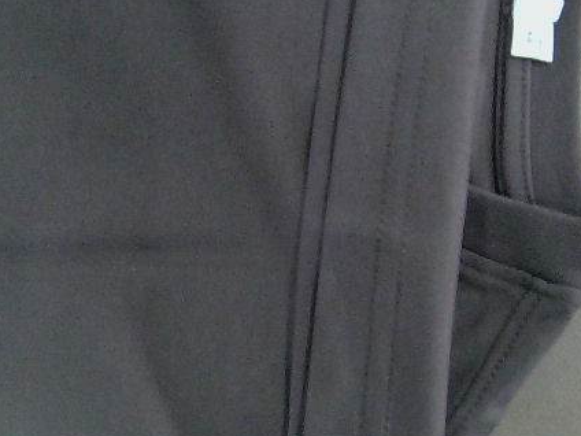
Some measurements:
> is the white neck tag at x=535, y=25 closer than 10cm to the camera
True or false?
False.
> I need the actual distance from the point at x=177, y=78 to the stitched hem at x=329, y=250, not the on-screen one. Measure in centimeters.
6.3
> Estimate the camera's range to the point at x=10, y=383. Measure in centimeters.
16.9
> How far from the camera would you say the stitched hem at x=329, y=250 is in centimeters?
16.8
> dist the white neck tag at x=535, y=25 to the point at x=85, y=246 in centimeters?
13.6
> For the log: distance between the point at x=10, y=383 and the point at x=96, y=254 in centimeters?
4.1
